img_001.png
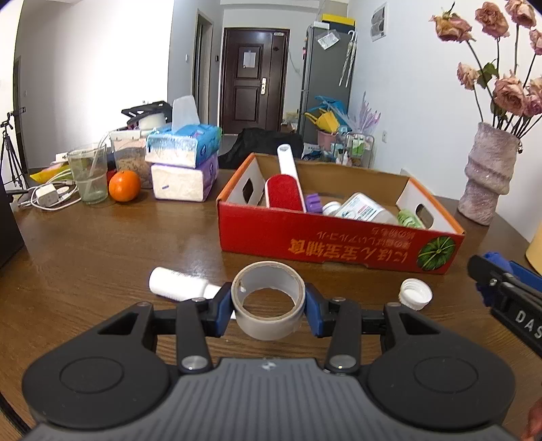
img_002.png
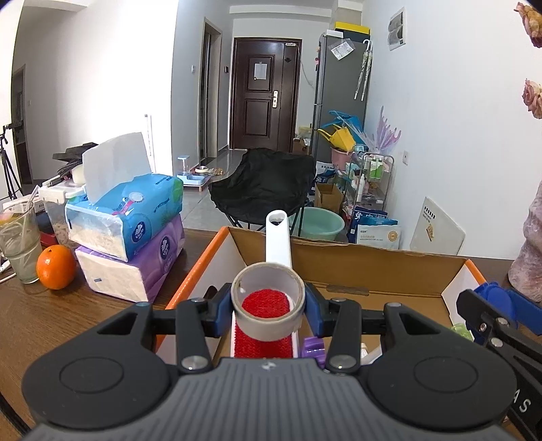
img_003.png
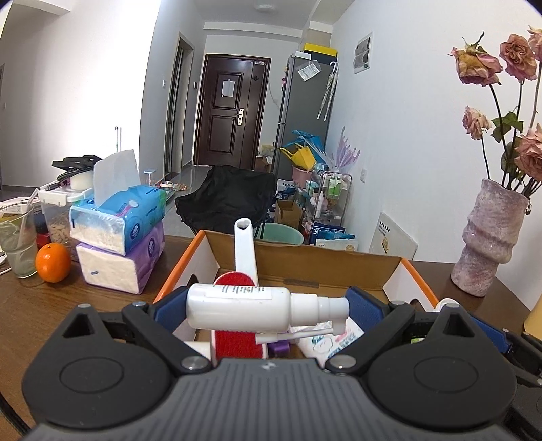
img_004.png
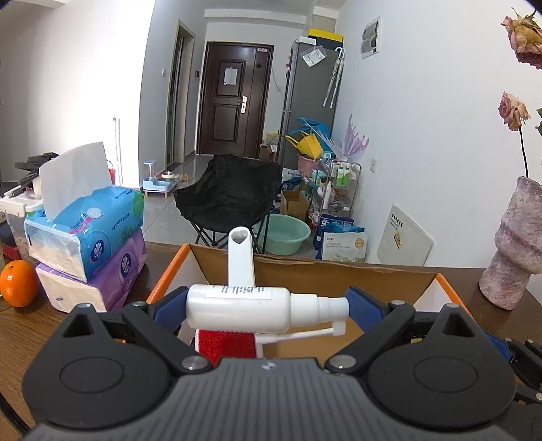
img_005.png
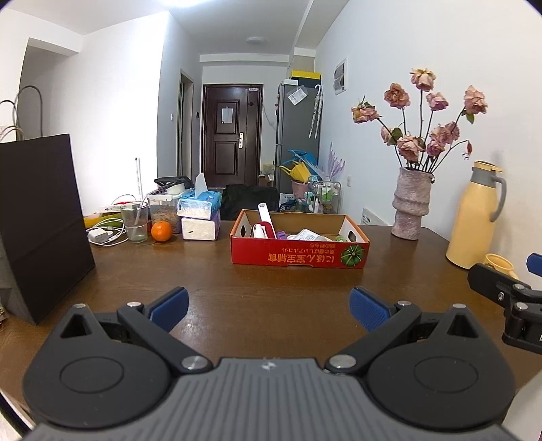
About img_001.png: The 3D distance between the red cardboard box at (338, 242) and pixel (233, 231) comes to 126 mm.
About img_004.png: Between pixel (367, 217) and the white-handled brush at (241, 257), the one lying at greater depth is pixel (367, 217).
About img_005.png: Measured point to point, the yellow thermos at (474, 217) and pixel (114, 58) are 3614 mm apart.
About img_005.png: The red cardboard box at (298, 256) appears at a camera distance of 579 mm.
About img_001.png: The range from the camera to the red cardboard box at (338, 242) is 290 mm.
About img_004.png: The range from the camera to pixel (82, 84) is 1782 mm.
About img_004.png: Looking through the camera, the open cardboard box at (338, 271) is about 284 mm away.
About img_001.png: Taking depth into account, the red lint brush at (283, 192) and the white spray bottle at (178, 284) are 208 mm apart.
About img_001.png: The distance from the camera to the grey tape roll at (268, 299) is 257 mm.
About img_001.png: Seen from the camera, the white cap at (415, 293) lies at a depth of 252 mm.
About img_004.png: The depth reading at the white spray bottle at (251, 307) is 128 mm.
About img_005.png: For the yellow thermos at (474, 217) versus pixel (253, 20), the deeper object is pixel (253, 20).
